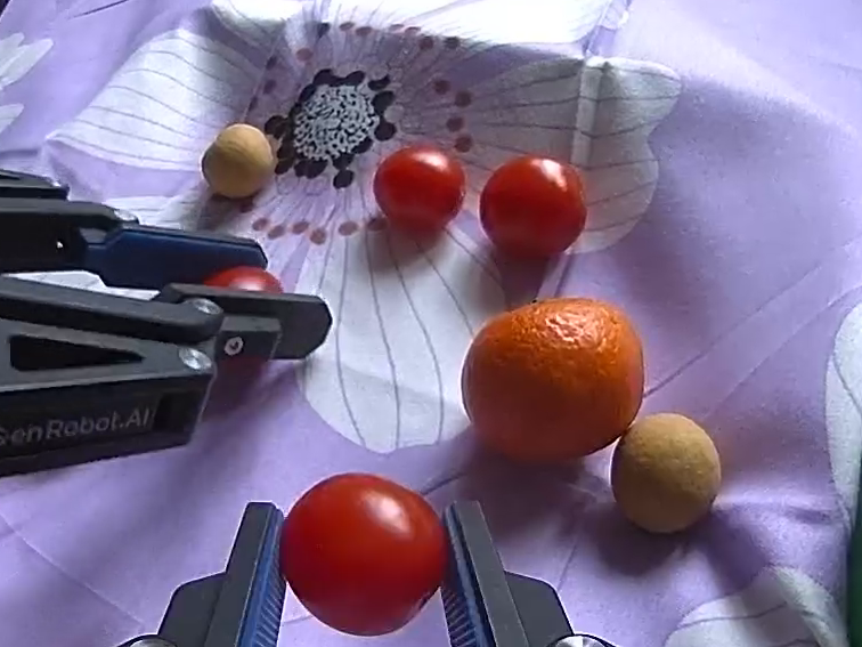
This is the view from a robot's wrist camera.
(1) Before I do anything, I need to know how wide the orange at (552, 374) is. Answer in a sentence.
Solution: Edge to edge, the orange at (552, 374) spans 41 mm.
(2) How far into the scene is the small tan fruit at (666, 462), counting from the camera? Answer in a sentence.
Solution: Measured from the camera, the small tan fruit at (666, 462) is 140 mm away.
(3) Could you work out the distance between the orange at (552, 374) and the small tan fruit at (666, 462)? Answer in a sentence.
Solution: Taking depth into account, the orange at (552, 374) and the small tan fruit at (666, 462) are 32 mm apart.
